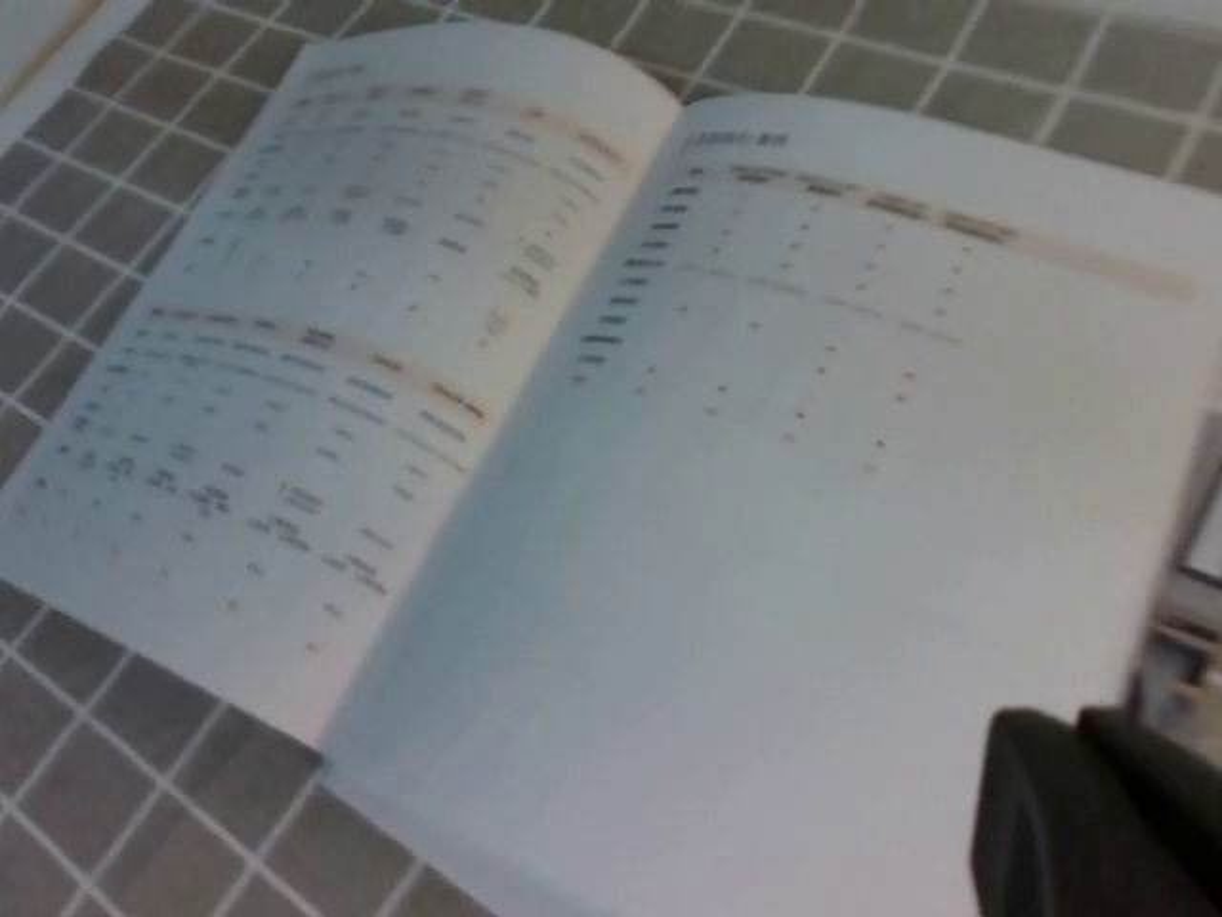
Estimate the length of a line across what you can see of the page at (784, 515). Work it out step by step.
Real span ~ 20.6 cm
Edge pixels: (541, 375), (1109, 702)
Apparent span = sqrt((1109 - 541)**2 + (702 - 375)**2) = 655 px
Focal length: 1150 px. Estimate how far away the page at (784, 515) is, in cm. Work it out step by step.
Distance = focal length * real span / apparent span = 1150 * 20.6 / 655 = 36.2 cm
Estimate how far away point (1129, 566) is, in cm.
34.1
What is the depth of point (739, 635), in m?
0.348
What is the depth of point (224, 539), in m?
0.410
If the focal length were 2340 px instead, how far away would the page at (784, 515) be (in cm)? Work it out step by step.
Distance = focal length * real span / apparent span = 2340 * 20.6 / 655 = 73.6 cm
